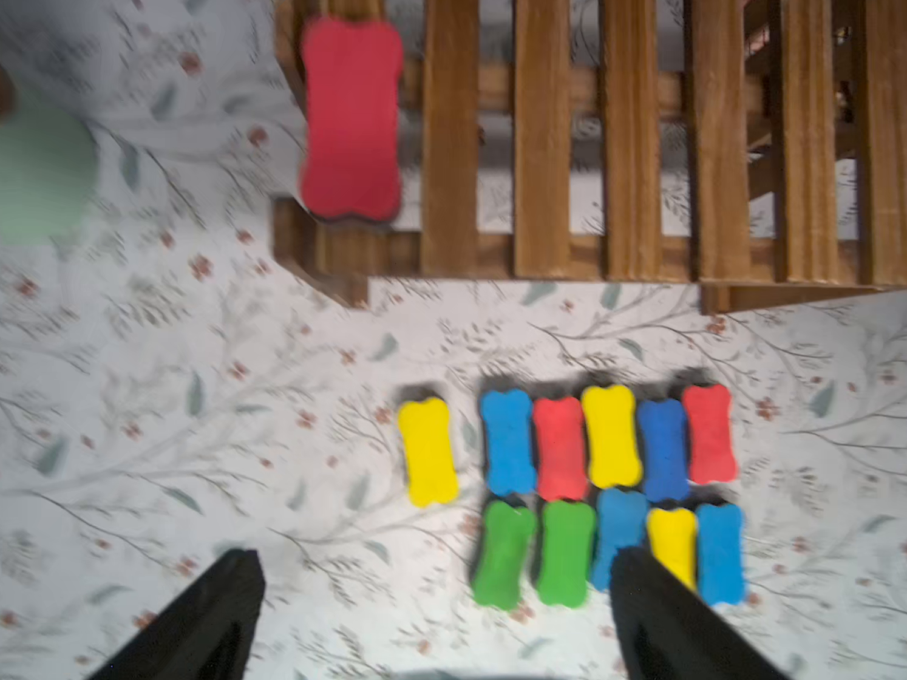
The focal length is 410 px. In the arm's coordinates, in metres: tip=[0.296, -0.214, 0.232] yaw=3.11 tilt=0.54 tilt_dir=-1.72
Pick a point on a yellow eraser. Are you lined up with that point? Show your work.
Yellow eraser: at (424, 419)
Where the gripper would land: (409, 431)
Offset right in the image ~ 0.011 m
Offset up in the image ~ 0.007 m
Image right, in the arm's axes = (cos(yaw), sin(yaw)) = (cos(3.11), sin(3.11)) = (-1.000, 0.032)
Image up, in the arm's axes = (-sin(yaw), cos(yaw)) = (-0.032, -1.000)
Move = offset right * image right + offset up * image up = 0.011 * (-1.000, 0.032) + 0.007 * (-0.032, -1.000) = (-0.011, -0.007) m
New position = tip + move = (0.296, -0.214) + (-0.011, -0.007) = (0.285, -0.221) m
Distance to move = sqrt((-0.011)**2 + (-0.007)**2) = 0.013 m
Lined up (within 0.02 m)? 0.013 < 0.02, so yes
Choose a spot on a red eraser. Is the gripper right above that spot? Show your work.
Red eraser: at (351, 179)
Where the gripper would land: (409, 431)
Offset right in the image ~ -0.024 m
Offset up in the image ~ 0.108 m
Image right, in the arm's axes = (cos(yaw), sin(yaw)) = (cos(3.11), sin(3.11)) = (-1.000, 0.032)
Image up, in the arm's axes = (-sin(yaw), cos(yaw)) = (-0.032, -1.000)
Move = offset right * image right + offset up * image up = -0.024 * (-1.000, 0.032) + 0.108 * (-0.032, -1.000) = (0.021, -0.109) m
New position = tip + move = (0.296, -0.214) + (0.021, -0.109) = (0.317, -0.323) m
Distance to move = sqrt(0.021**2 + (-0.109)**2) = 0.111 m
Lined up (within 0.02 m)? 0.111 >= 0.02, so no
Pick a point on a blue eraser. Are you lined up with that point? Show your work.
Blue eraser: at (504, 409)
Where the gripper would land: (409, 431)
Offset right in the image ~ 0.071 m
Offset up in the image ~ 0.014 m
Image right, in the arm's axes = (cos(yaw), sin(yaw)) = (cos(3.11), sin(3.11)) = (-1.000, 0.032)
Image up, in the arm's axes = (-sin(yaw), cos(yaw)) = (-0.032, -1.000)
Move = offset right * image right + offset up * image up = 0.071 * (-1.000, 0.032) + 0.014 * (-0.032, -1.000) = (-0.071, -0.012) m
New position = tip + move = (0.296, -0.214) + (-0.071, -0.012) = (0.225, -0.226) m
Distance to move = sqrt((-0.071)**2 + (-0.012)**2) = 0.072 m
Lined up (within 0.02 m)? 0.072 >= 0.02, so no
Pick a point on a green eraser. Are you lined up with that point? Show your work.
Green eraser: at (509, 523)
Where the gripper would land: (409, 431)
Offset right in the image ~ 0.072 m
Offset up in the image ~ -0.063 m
Image right, in the arm's axes = (cos(yaw), sin(yaw)) = (cos(3.11), sin(3.11)) = (-1.000, 0.032)
Image up, in the arm's axes = (-sin(yaw), cos(yaw)) = (-0.032, -1.000)
Move = offset right * image right + offset up * image up = 0.072 * (-1.000, 0.032) + (-0.063) * (-0.032, -1.000) = (-0.070, 0.065) m
New position = tip + move = (0.296, -0.214) + (-0.070, 0.065) = (0.226, -0.149) m
Distance to move = sqrt((-0.070)**2 + 0.065**2) = 0.096 m
Lined up (within 0.02 m)? 0.096 >= 0.02, so no
